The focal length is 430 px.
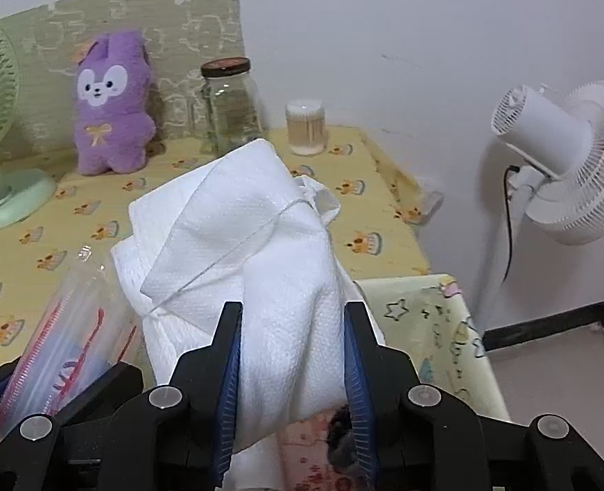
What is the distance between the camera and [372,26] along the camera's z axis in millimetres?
620

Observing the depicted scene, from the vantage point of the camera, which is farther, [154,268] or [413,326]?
[413,326]

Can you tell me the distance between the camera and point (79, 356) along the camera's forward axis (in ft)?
0.39

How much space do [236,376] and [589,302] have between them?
1344 millimetres

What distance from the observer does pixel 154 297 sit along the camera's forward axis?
0.409ft

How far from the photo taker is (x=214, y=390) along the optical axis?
0.275ft

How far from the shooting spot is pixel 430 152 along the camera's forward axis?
76.0 cm

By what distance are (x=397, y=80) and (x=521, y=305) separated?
2.396 feet

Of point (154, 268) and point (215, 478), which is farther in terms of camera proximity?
point (154, 268)

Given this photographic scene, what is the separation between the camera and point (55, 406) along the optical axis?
0.11 meters

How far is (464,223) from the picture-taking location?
86.0cm

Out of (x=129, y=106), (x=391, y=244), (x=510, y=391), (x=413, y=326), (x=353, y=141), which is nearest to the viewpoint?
(x=413, y=326)

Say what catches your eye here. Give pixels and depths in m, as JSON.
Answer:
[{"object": "white standing fan", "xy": [583, 159], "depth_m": 0.555}]

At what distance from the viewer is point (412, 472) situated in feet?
0.23

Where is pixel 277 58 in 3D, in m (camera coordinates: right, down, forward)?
(-0.040, -0.299, 0.641)

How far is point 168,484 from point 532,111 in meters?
0.64

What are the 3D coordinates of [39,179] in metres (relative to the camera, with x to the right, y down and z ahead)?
(-0.409, -0.095, 0.573)

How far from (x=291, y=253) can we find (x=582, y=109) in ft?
2.29
